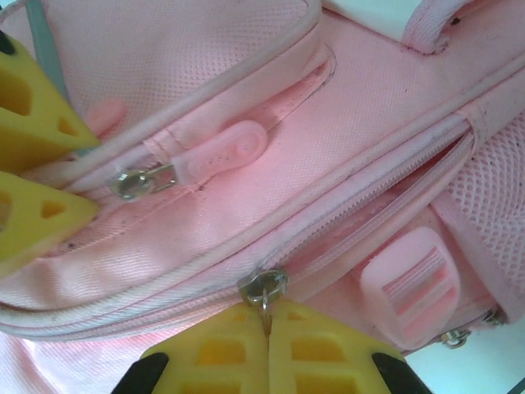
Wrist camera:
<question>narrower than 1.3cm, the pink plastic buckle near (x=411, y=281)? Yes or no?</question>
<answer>No.</answer>
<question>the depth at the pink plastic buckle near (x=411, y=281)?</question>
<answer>That's 10.1cm.</answer>
